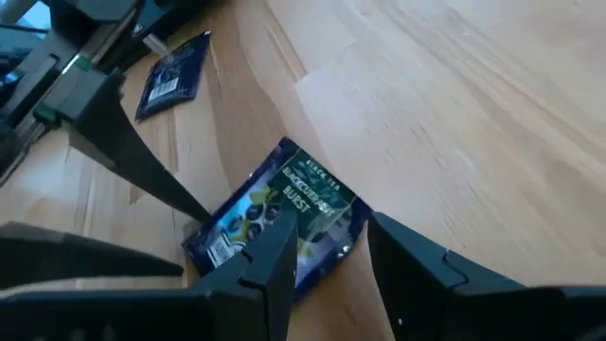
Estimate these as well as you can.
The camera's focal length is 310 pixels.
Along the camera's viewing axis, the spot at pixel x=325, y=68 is 17 cm out.
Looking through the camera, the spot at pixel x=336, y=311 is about 11 cm away.
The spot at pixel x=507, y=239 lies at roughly 9 cm from the camera.
